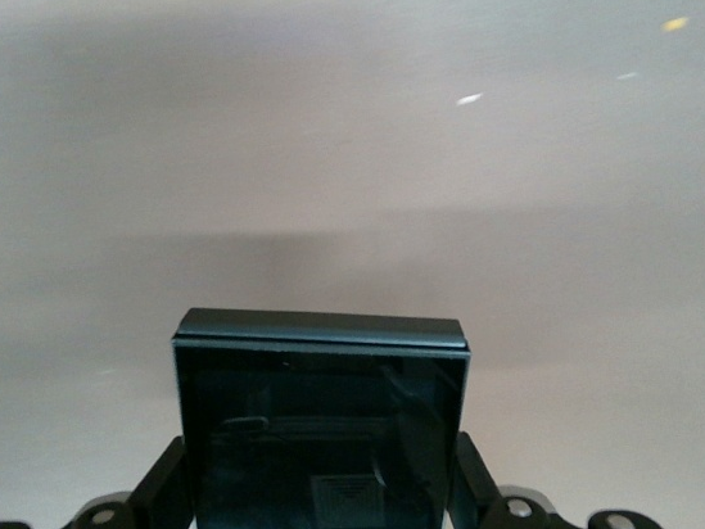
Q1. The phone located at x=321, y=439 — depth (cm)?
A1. Maybe 13 cm.

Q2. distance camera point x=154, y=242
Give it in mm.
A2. Roughly 207 mm from the viewpoint.

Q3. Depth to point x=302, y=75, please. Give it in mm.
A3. Roughly 181 mm.

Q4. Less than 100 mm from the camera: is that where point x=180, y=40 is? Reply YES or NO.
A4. NO

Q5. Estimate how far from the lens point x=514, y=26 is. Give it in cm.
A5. Somewhere near 18 cm.

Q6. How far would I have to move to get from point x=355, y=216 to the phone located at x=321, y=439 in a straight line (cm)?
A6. Just about 10 cm.

